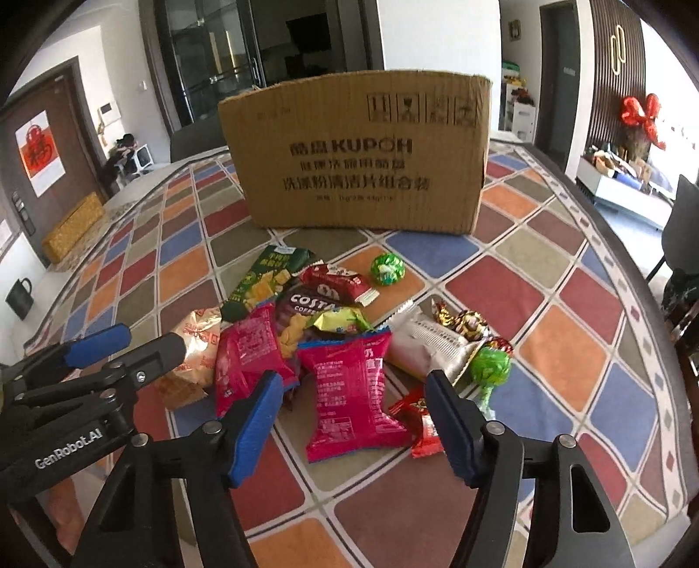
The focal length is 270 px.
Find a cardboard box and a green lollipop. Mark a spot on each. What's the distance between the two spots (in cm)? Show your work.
Cardboard box: at (367, 148), depth ~ 18.8 cm
Green lollipop: at (387, 267), depth ~ 19.4 cm
Offset in the image plane ~ 9.6 cm
Depth offset = 19.4 - 18.8 = 0.6 cm
Straight-line distance = sqrt(offset in the image plane**2 + depth offset**2) = sqrt(9.6**2 + 0.6**2) = 9.6 cm
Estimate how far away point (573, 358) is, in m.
0.144
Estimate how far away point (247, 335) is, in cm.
16.4
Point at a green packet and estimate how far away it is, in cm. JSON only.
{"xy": [268, 277], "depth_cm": 21.5}
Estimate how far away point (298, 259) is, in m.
0.224
